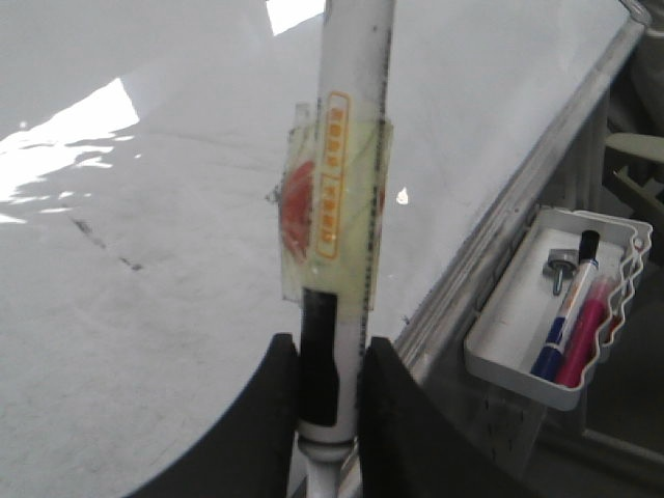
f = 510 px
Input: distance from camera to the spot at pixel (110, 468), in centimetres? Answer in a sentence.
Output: The distance from the camera to the spot at pixel (110, 468) is 15.3 centimetres.
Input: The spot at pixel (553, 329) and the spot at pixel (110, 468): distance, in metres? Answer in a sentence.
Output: From the spot at pixel (553, 329) to the spot at pixel (110, 468) it is 0.354 metres.
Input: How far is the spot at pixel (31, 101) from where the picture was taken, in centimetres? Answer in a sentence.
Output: Along the camera's viewing axis, the spot at pixel (31, 101) is 19.4 centimetres out.
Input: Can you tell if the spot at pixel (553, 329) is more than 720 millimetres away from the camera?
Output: no
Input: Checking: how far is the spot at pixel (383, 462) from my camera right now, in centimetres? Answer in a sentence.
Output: The z-distance from the camera to the spot at pixel (383, 462) is 8.0 centimetres.
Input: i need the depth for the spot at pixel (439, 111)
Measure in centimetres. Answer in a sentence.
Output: From the lens, the spot at pixel (439, 111) is about 30.4 centimetres away.
